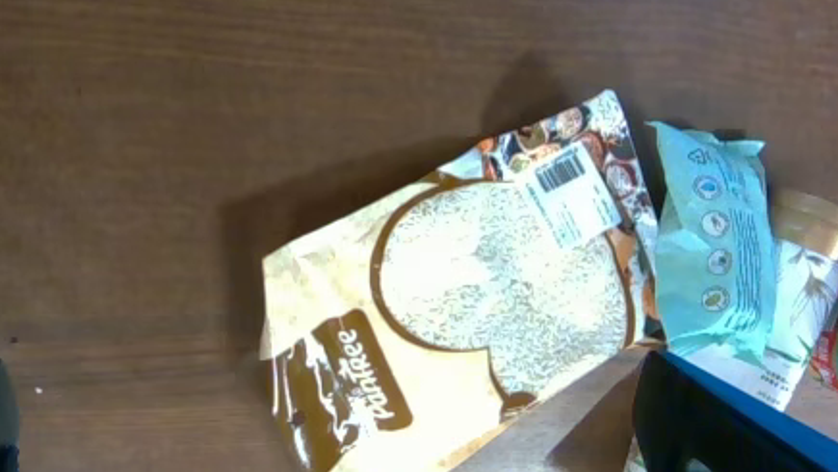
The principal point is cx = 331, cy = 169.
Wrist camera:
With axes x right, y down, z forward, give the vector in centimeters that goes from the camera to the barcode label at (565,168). (12.5, 0.0, 33.2)
